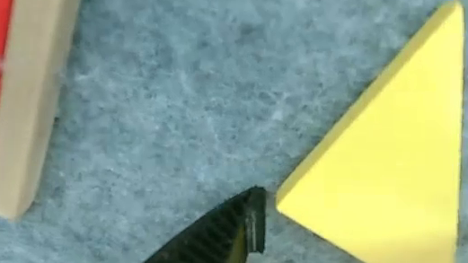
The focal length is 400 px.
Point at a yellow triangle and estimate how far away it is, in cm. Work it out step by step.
Location: (375, 189)
Edges: (314, 149), (459, 156)
Size in pixels = √((459 − 314)² + (156 − 149)²) = 145 px
Real size ≈ 3.8 cm
Distance = focal length × real size ÷ size in pixels = 400 × 3.8 ÷ 145 = 10.5 cm
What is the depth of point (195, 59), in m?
0.102
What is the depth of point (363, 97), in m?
0.103
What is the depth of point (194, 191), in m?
0.121
